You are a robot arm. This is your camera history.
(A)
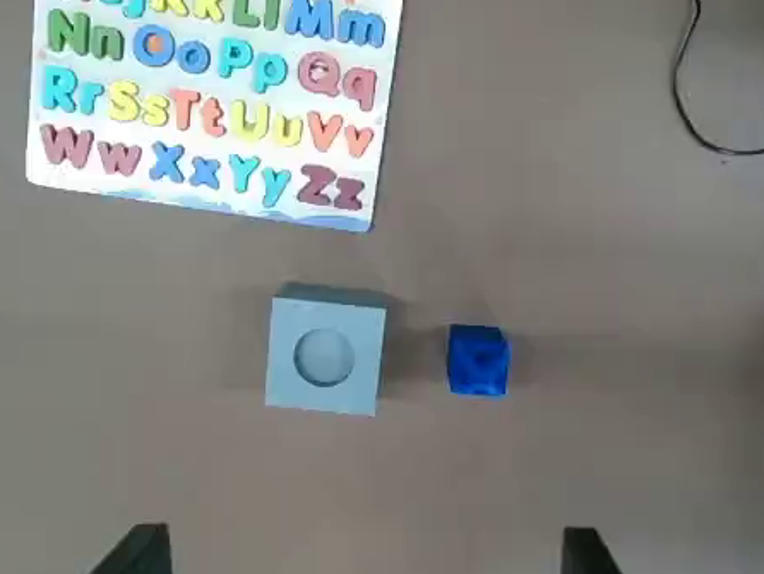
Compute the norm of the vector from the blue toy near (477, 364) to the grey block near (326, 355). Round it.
5 inches
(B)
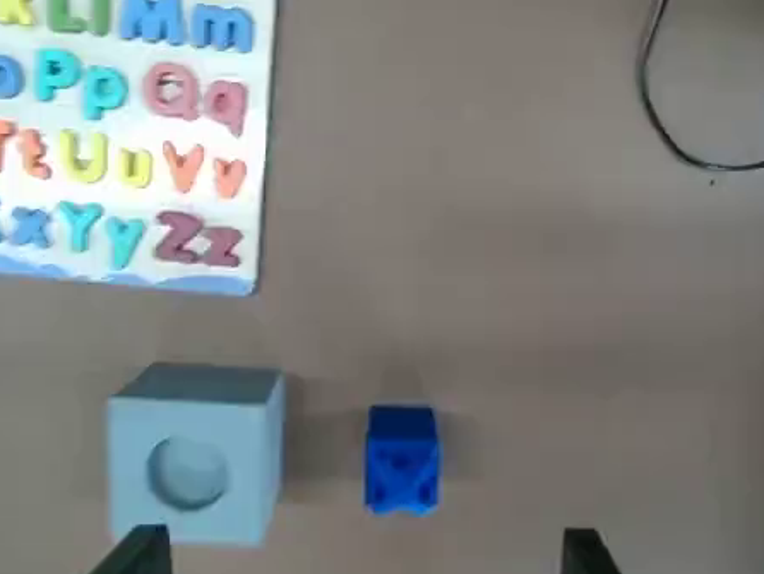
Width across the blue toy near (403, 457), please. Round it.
2 inches
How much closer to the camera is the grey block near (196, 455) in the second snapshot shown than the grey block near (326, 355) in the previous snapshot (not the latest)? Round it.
6 inches
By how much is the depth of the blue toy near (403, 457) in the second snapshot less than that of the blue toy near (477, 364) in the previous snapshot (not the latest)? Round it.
5 inches
